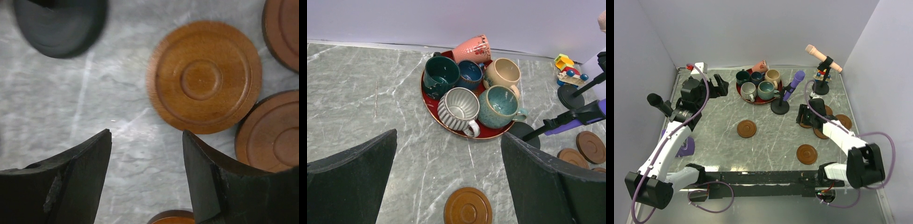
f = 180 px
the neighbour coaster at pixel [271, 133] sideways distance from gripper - Right 119 mm.
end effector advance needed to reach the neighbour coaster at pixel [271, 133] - 15 mm.
